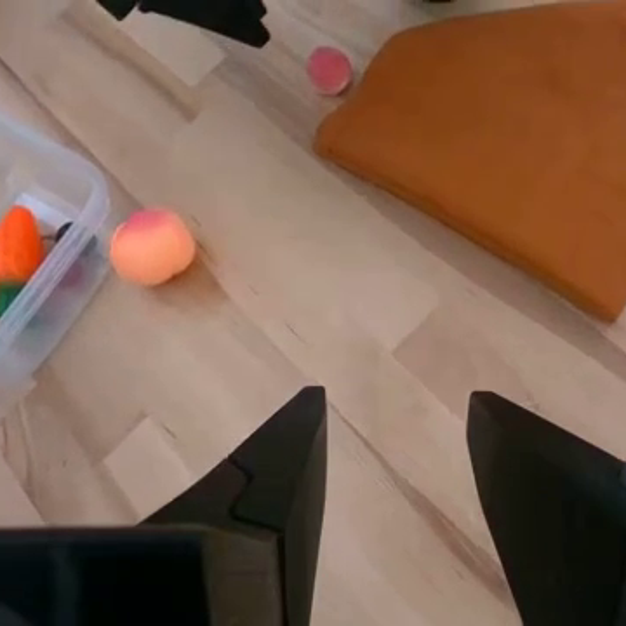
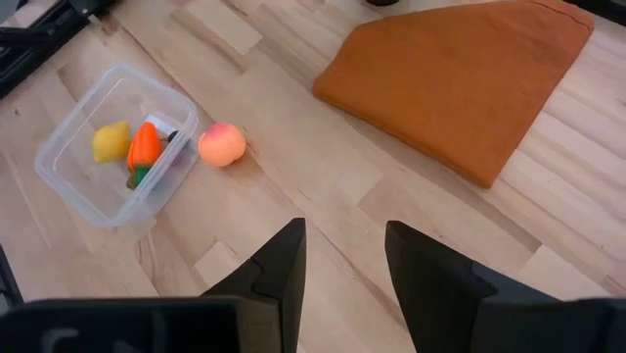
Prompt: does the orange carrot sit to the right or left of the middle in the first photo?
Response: Left

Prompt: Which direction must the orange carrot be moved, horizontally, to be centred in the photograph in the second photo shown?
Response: Right

